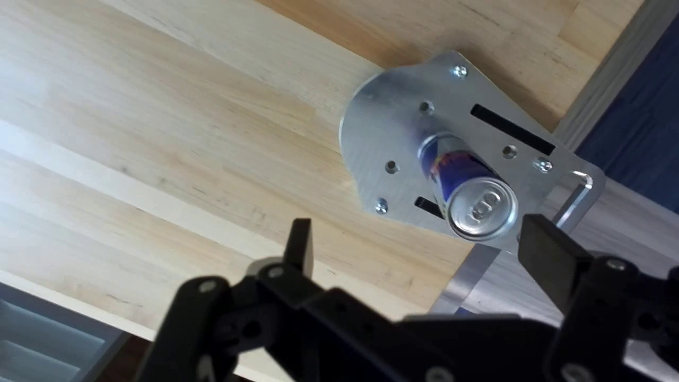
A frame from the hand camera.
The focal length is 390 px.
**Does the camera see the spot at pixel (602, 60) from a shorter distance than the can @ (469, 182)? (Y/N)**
N

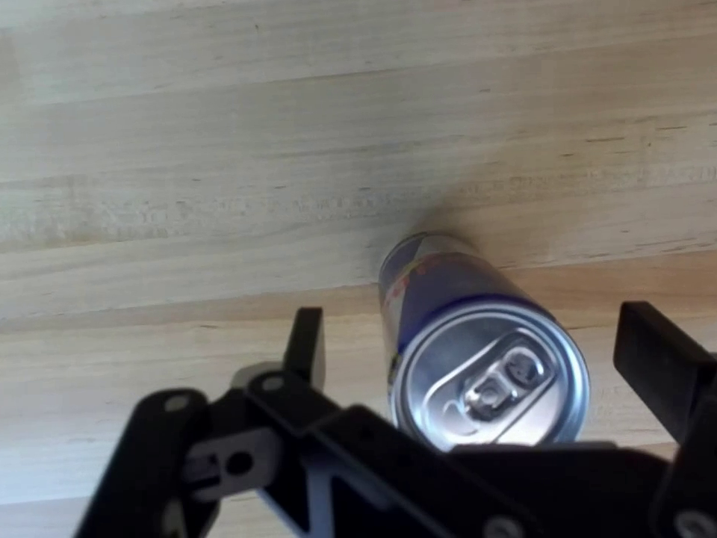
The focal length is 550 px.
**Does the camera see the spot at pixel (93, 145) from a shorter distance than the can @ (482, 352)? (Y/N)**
N

